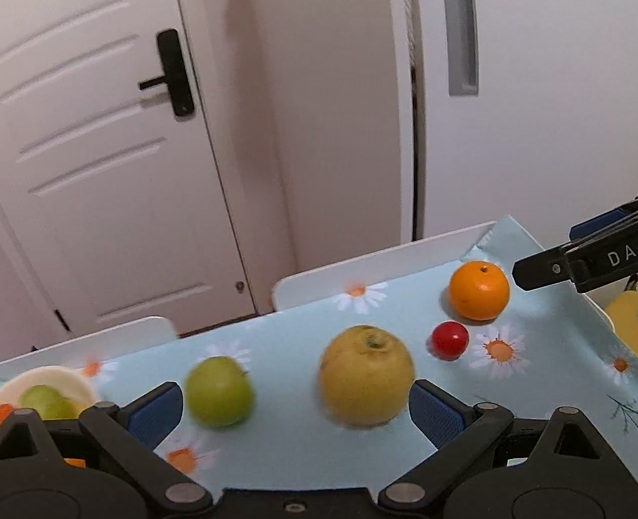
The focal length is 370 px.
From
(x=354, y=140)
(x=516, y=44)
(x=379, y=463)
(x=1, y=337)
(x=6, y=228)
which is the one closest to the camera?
(x=379, y=463)

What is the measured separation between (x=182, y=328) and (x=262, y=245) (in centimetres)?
47.6

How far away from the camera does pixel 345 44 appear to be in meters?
0.44

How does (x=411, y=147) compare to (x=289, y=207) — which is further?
(x=289, y=207)

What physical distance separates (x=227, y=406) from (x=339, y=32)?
466mm

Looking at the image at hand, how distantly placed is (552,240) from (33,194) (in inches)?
54.97

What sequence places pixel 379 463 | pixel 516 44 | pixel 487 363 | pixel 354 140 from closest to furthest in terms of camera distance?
pixel 379 463
pixel 487 363
pixel 516 44
pixel 354 140

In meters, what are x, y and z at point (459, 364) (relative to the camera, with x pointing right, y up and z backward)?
(0.122, -0.087, -0.297)

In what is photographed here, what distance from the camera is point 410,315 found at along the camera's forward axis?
35.1 centimetres

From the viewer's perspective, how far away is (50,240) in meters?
1.03

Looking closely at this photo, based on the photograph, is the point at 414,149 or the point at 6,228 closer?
the point at 414,149

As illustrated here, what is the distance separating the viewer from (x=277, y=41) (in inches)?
29.28

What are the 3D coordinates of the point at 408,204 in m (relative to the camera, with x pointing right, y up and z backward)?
(0.110, 0.069, -0.448)

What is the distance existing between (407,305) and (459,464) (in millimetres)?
301

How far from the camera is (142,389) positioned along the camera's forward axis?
301 millimetres

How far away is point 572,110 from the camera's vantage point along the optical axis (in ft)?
1.47

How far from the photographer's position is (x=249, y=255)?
1335 millimetres

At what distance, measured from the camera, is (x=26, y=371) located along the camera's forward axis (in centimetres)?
29.5

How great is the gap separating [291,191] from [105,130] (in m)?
0.61

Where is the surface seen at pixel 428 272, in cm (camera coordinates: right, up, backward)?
(12.1, -1.3, -39.9)

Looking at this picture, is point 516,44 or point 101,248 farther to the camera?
point 101,248

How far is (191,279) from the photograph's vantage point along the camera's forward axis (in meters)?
1.31

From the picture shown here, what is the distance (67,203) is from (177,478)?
124.3 cm
